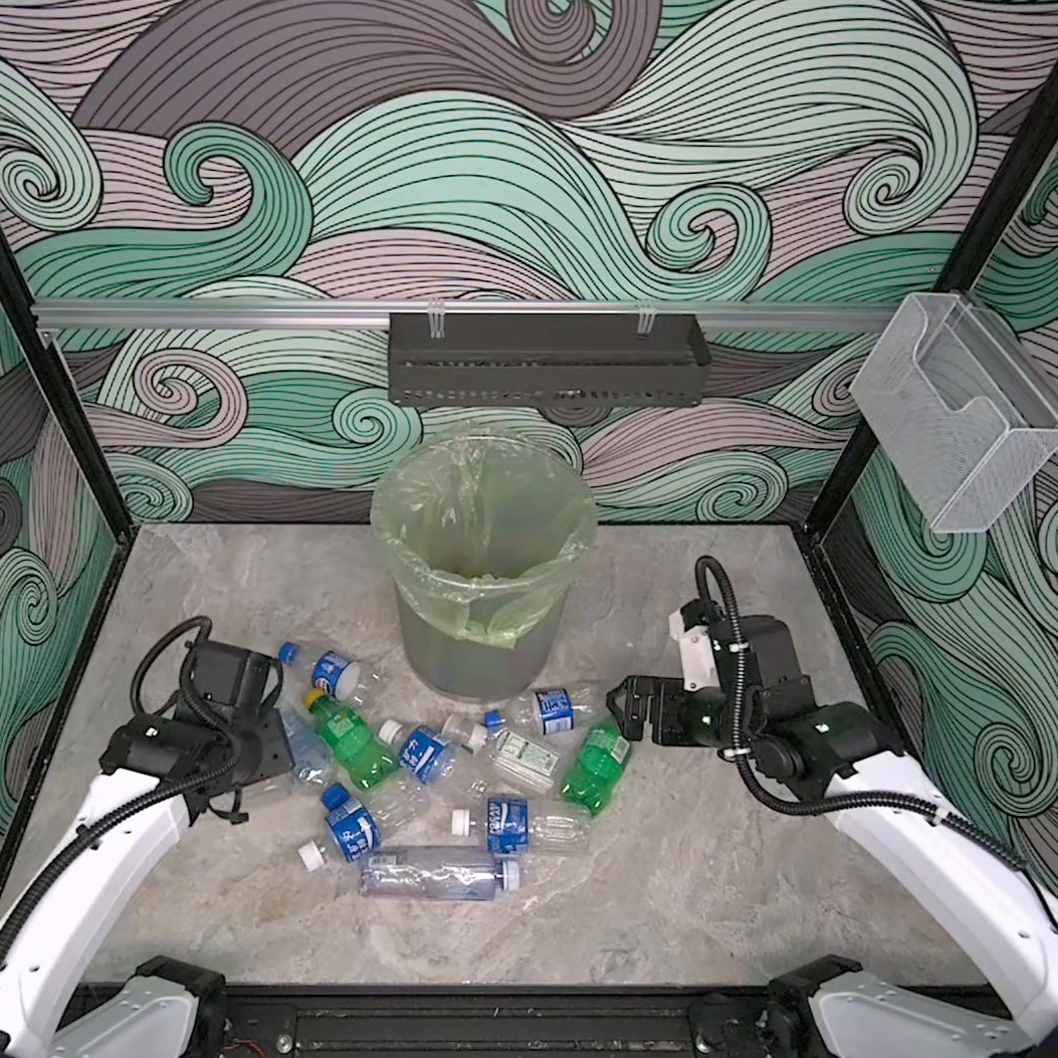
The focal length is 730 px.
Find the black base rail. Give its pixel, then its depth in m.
(308, 1039), 0.764 m
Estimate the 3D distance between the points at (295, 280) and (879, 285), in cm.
76.3
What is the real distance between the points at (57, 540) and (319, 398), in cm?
44.1
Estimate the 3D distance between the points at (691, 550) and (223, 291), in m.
0.817
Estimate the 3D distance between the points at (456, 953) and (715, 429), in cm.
82.5
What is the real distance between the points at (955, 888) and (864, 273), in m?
0.797
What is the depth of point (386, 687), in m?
1.034
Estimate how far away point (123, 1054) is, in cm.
54.7
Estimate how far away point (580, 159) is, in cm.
83.9
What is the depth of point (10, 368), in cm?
96.5
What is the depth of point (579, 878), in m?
0.860
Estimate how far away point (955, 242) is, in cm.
90.9
